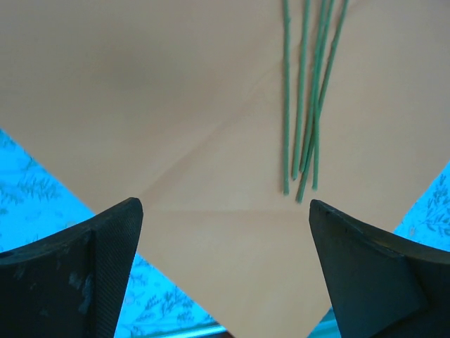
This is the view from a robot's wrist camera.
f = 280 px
(1) With a tolerance of 1 inch, is the gripper pointed at the sheet at x=176, y=105? Reply YES or NO.
Solution: NO
(2) What's the distance from my viewpoint to the sheet at x=176, y=105 (inches)? Number only.
Solution: 10
